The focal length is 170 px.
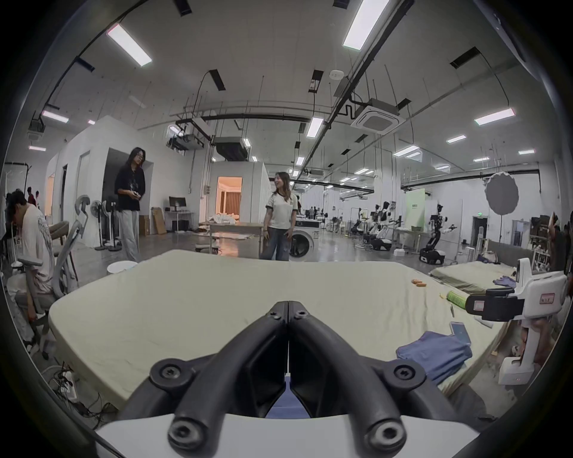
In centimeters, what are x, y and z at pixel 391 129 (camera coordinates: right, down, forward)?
(266.4, -254.0, 328.5)

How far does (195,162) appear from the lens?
615.2 centimetres

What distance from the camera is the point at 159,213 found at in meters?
4.66

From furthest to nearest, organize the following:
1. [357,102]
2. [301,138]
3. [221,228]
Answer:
[301,138]
[357,102]
[221,228]

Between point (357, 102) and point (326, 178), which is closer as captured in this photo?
point (357, 102)

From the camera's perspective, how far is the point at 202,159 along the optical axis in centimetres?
618.5

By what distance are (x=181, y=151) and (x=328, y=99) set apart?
6.32 meters

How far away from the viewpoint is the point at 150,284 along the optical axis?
597mm

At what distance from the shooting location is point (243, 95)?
501.0 cm

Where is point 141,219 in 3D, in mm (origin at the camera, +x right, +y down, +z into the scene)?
(-4607, -318, 4054)

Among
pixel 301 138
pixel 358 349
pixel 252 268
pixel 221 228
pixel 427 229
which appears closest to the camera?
pixel 358 349

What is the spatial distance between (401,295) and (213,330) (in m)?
0.87

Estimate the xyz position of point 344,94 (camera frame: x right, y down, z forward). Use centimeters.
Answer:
(124.0, -293.6, 276.8)

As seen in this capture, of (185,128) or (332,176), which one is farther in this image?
(332,176)

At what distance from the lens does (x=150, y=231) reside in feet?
14.28

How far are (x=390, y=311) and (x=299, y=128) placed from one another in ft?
28.89

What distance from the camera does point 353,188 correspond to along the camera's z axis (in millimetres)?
8495

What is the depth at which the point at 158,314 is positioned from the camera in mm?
420

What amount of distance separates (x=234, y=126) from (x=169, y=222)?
18.464 ft

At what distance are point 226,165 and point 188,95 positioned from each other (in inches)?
142.37

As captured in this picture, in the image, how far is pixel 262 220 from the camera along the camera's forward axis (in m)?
7.78

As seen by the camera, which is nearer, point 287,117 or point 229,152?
point 287,117

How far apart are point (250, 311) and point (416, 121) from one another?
28.281ft
